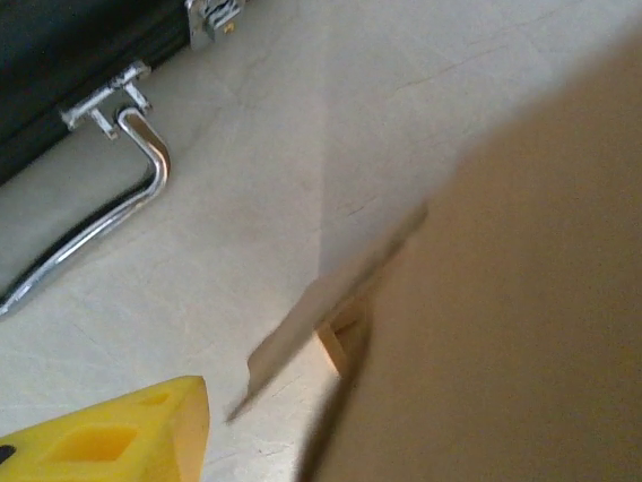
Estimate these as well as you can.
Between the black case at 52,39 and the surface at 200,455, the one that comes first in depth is the surface at 200,455.
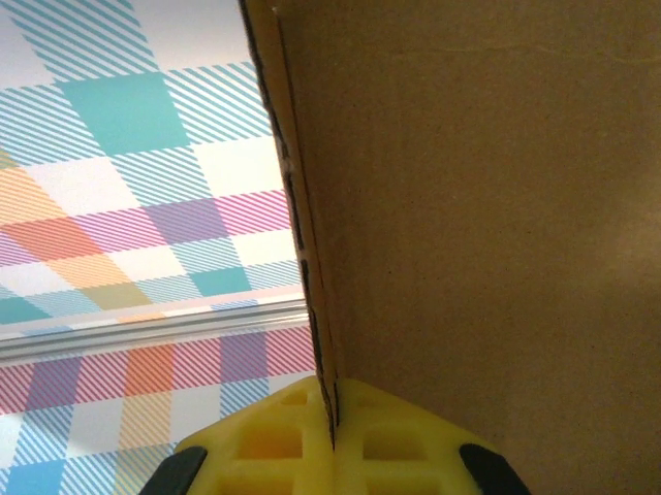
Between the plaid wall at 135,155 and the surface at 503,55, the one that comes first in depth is the surface at 503,55.
